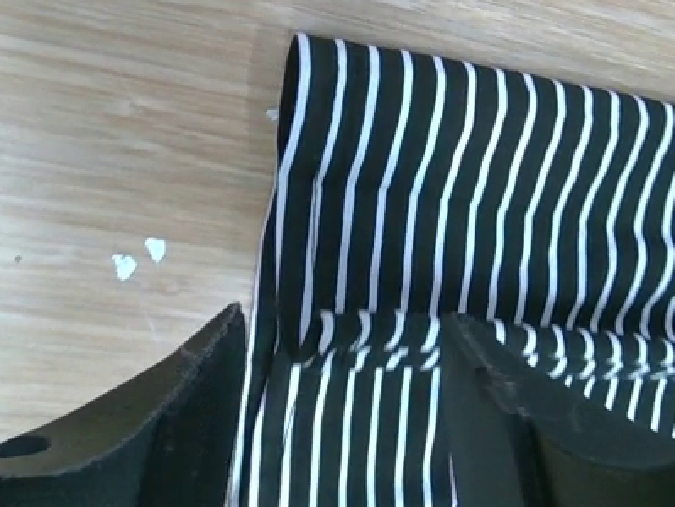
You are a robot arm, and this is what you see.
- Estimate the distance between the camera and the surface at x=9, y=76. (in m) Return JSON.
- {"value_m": 0.175}
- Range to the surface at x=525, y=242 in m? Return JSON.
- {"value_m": 0.210}
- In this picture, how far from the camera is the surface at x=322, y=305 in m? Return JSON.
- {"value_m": 0.203}
